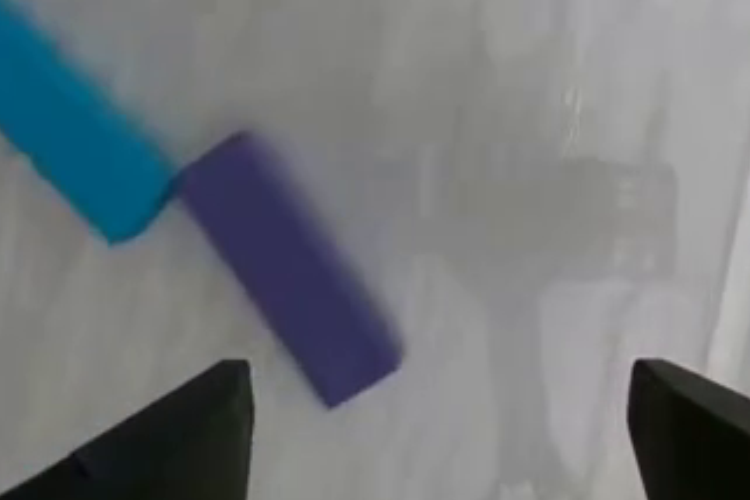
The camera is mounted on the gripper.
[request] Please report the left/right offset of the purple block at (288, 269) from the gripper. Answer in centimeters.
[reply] 3.3 centimeters to the left
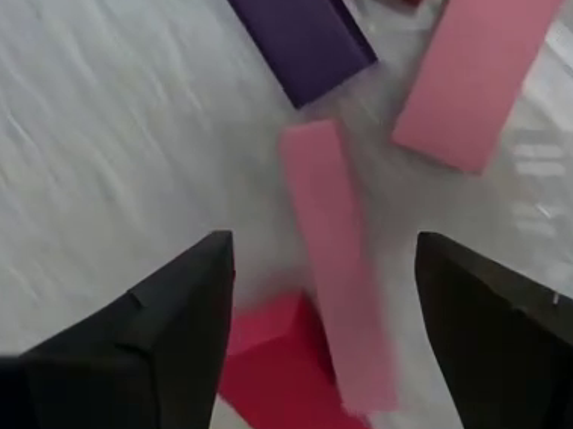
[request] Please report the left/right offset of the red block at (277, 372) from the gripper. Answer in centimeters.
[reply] 1.2 centimeters to the left
